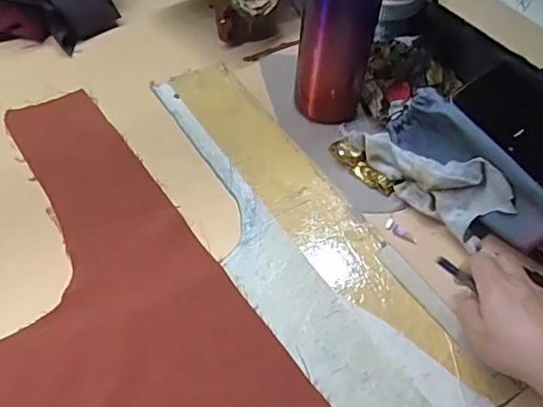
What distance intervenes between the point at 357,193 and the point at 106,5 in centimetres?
39.4

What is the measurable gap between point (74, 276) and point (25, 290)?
0.128 feet

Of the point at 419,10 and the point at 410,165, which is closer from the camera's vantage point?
the point at 410,165

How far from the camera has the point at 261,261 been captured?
0.47 metres

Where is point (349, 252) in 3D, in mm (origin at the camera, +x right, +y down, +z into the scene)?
(70, 44, 476)

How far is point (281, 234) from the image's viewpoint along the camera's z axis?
19.16 inches

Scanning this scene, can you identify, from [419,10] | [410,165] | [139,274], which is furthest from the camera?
[419,10]

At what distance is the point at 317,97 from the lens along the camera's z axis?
22.56 inches

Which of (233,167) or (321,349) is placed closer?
(321,349)

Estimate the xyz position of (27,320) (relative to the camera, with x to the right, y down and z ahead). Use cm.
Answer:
(-19.2, 9.3, 42.0)

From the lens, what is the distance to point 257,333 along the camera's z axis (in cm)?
42.0

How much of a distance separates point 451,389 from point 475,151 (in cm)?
20.4

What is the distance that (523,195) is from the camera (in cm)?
45.0

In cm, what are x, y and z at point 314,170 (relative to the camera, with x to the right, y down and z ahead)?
(4.3, -3.3, 53.2)

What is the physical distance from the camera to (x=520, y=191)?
1.480ft

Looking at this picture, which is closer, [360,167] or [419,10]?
[360,167]

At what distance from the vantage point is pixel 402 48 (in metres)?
0.58

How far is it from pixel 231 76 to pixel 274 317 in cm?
30.9

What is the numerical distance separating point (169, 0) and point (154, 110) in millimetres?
207

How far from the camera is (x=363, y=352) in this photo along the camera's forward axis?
420 millimetres

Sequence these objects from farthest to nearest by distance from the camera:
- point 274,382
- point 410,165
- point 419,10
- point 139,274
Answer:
point 419,10 → point 410,165 → point 139,274 → point 274,382

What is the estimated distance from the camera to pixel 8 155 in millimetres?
528

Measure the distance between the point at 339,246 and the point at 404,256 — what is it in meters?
0.06
